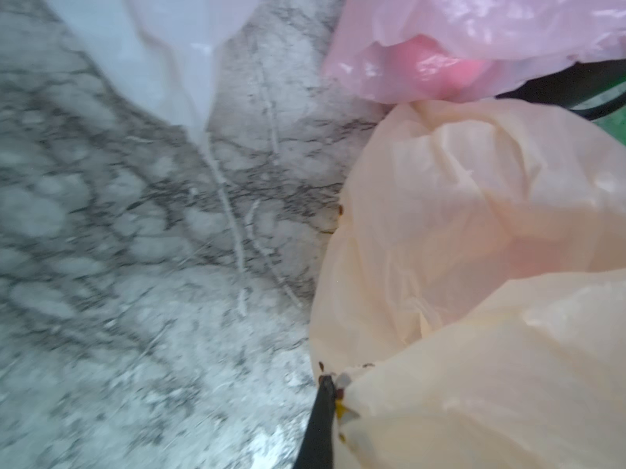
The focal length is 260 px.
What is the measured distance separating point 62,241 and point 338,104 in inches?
7.90

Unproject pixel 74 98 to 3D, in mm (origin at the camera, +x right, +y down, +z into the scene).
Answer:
(-139, -75, 166)

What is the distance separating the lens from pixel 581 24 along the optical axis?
122 mm

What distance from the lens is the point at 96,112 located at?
16.8 centimetres

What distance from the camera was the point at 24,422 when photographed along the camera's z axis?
142mm

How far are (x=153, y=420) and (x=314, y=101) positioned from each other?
22.9cm

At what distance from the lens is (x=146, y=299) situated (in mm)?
163

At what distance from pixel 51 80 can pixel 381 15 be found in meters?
0.20

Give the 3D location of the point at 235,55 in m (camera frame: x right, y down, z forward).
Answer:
(-0.055, -0.122, 0.197)

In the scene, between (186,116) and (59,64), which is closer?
(186,116)

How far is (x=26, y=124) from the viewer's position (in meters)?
0.16

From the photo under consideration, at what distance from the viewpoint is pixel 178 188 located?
6.91 inches

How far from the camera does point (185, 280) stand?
0.17m

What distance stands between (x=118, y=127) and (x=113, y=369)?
0.438 ft

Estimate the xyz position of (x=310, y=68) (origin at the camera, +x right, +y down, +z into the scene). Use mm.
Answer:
(-1, -125, 213)

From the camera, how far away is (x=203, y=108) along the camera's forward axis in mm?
142

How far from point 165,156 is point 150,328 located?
0.10 meters

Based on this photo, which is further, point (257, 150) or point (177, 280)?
point (257, 150)

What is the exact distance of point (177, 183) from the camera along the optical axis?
0.576 feet

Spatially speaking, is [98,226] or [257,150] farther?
[257,150]

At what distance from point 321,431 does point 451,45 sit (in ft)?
0.60
